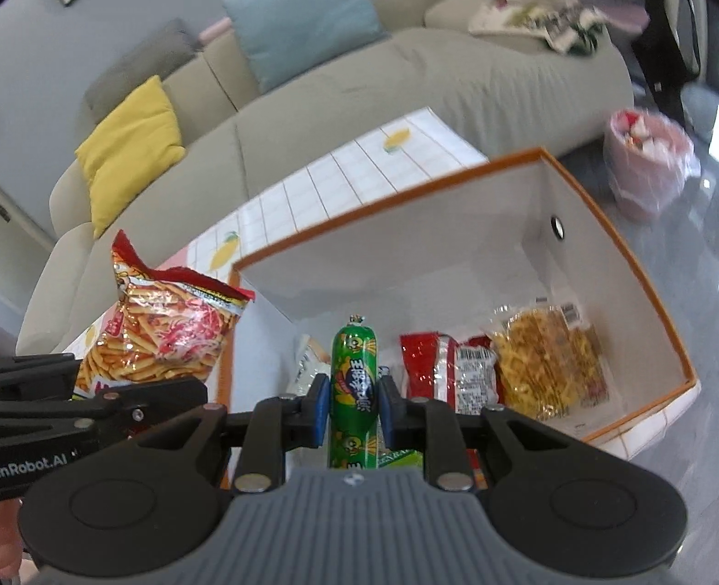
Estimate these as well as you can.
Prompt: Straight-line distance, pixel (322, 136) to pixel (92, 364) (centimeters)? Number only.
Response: 60.4

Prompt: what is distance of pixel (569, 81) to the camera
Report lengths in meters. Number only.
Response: 0.571

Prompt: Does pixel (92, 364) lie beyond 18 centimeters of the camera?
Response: No.

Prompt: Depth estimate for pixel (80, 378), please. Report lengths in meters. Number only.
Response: 0.118

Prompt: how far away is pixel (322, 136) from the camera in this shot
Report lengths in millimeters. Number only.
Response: 620

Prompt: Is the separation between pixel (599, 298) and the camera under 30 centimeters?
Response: Yes.

